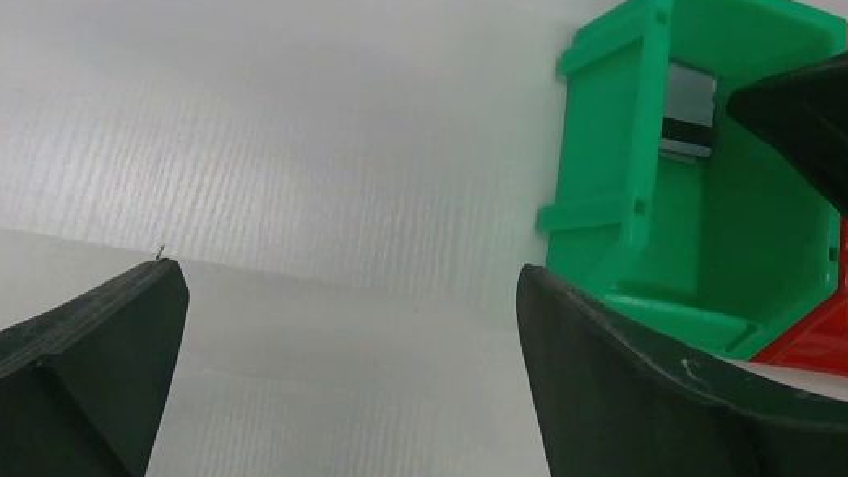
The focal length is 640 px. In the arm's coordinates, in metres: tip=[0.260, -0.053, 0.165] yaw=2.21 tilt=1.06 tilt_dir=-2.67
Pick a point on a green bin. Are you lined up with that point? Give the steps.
Green bin: pixel (714, 249)
Where the gripper would land if lowered vertically: (263, 282)
Offset right in the picture ≈ 0.251 m
Offset up in the picture ≈ 0.022 m
Picture right, in the arm's axes = (cos(yaw), sin(yaw)) = (cos(2.21), sin(2.21)) = (-0.597, 0.803)
Picture up, in the arm's axes = (-sin(yaw), cos(yaw)) = (-0.803, -0.597)
Move = offset right × picture right + offset up × picture up = 0.251 × (-0.597, 0.803) + 0.022 × (-0.803, -0.597) = (-0.168, 0.188) m
Goal = tip + move = (0.260, -0.053) + (-0.168, 0.188) = (0.092, 0.135) m
Distance to move = √((-0.168)² + 0.188²) = 0.252 m
Lined up (within 0.02 m)? 0.252 ≥ 0.02, so no
